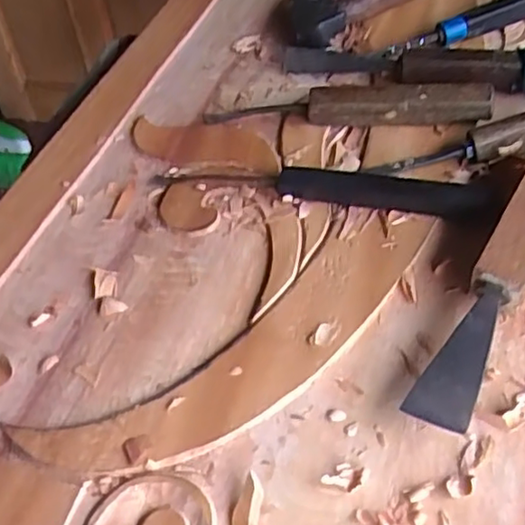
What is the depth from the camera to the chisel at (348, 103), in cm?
49.7
